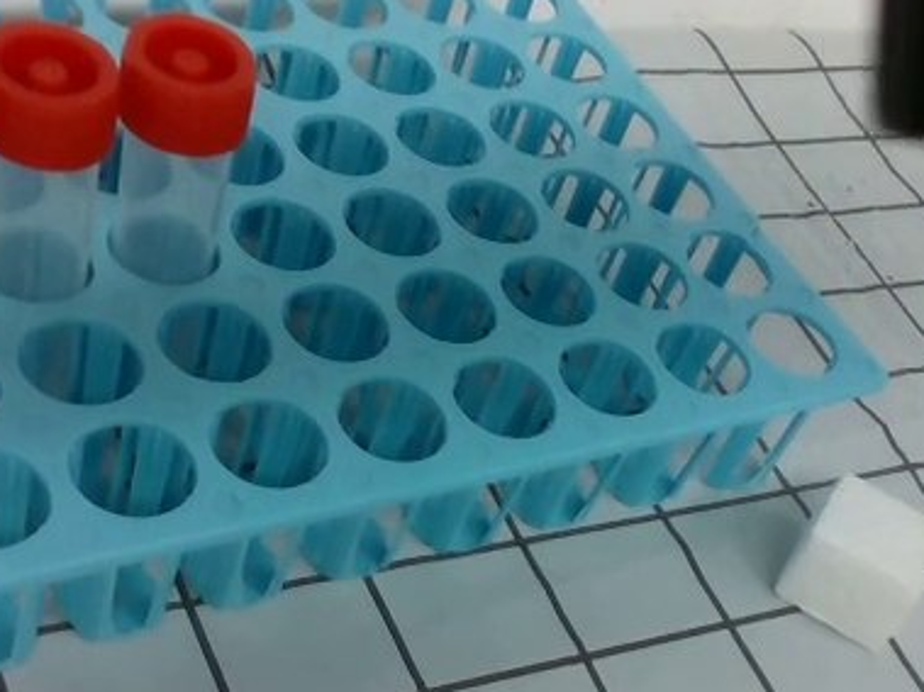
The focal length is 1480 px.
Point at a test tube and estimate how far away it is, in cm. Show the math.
Position in the image: (42, 76)
Edge pixels: (45, 23), (45, 300)
Span in pixels = 300 − 23 = 277 px
Real span ≈ 6.2 cm
Distance from the camera = focal length × real span ÷ span in pixels = 1480 × 6.2 ÷ 277 = 33.1 cm
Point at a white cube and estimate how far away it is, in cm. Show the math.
Position in the image: (859, 566)
Edge pixels: (828, 625), (898, 503)
Span in pixels = √((898 − 828)² + (625 − 503)²) = 141 px
Real span ≈ 4.1 cm
Distance from the camera = focal length × real span ÷ span in pixels = 1480 × 4.1 ÷ 141 = 43.0 cm
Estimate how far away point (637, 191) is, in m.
0.471
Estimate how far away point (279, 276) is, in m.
0.379
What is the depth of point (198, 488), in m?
0.328
